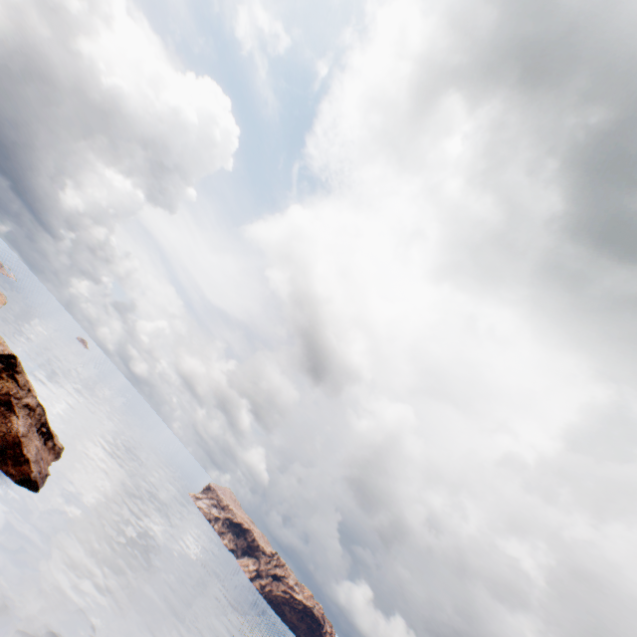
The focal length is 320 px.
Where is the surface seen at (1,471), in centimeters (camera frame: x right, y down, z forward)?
(-4653, 2243, 4675)

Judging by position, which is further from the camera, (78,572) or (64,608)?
(78,572)

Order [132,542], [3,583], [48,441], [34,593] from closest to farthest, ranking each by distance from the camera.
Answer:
[3,583]
[34,593]
[48,441]
[132,542]

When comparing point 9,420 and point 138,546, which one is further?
point 138,546

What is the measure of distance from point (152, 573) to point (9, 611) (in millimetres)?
40585

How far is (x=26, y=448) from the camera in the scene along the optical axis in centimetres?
4972

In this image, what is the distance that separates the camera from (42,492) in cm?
5206

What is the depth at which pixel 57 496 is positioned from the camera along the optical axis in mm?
55125

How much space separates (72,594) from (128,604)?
13284 mm

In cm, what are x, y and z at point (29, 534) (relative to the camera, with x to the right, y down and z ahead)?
(-3824, 2863, 4212)

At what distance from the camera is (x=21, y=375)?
53.3m

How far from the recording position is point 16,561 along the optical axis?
36938mm

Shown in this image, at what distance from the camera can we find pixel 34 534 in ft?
141

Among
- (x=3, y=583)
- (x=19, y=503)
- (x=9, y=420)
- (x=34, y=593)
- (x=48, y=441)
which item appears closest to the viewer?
(x=3, y=583)

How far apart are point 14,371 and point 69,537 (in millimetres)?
27921

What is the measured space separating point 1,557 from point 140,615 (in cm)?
2644

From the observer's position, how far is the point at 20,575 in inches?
1417

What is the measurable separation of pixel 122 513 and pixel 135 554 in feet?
44.5

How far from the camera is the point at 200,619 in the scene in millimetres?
68938

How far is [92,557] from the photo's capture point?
50656 mm

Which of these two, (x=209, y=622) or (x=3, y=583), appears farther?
(x=209, y=622)

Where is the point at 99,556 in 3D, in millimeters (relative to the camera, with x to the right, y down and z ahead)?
(-36240, 39363, 52594)

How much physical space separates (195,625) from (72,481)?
3853 cm
